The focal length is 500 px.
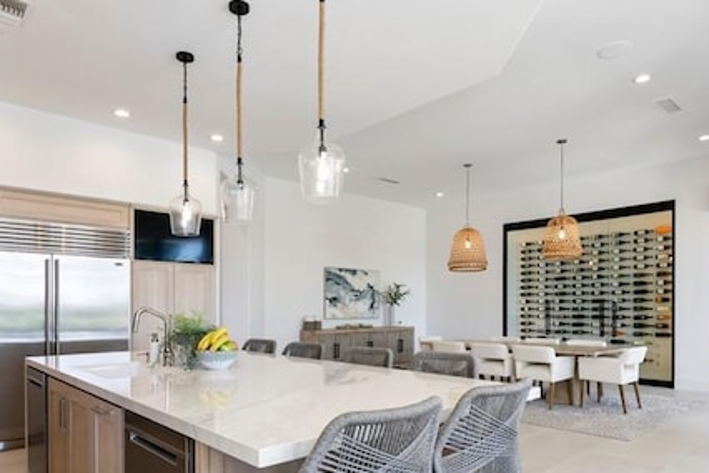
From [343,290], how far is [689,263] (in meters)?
4.96

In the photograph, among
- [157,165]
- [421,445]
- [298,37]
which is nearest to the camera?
[421,445]

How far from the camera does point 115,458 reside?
1.97m

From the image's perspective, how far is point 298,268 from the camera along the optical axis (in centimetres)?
782

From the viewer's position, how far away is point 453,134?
5.83m

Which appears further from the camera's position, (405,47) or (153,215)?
(153,215)

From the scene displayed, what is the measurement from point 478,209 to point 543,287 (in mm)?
1848

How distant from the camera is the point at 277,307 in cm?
744

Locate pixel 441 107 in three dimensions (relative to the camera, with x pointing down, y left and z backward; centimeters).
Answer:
(-122, -83, -499)

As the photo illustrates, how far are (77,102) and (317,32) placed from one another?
2327 millimetres

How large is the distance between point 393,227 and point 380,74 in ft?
20.1

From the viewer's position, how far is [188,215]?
10.9 ft

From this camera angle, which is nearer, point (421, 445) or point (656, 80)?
point (421, 445)

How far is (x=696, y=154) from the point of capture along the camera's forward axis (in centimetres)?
696

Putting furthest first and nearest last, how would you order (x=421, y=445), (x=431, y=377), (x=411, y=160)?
(x=411, y=160), (x=431, y=377), (x=421, y=445)

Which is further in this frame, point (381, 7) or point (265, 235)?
point (265, 235)

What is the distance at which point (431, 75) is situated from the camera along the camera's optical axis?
141 inches

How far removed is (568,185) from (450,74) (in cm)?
553

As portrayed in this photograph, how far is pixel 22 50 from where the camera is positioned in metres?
3.26

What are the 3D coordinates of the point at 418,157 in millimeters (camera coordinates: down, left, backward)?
(-1013, -824, -6743)

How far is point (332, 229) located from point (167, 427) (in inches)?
268

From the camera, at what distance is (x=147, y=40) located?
3.14 metres

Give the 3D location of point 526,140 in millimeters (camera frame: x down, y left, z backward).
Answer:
(-1101, -2008, -6124)
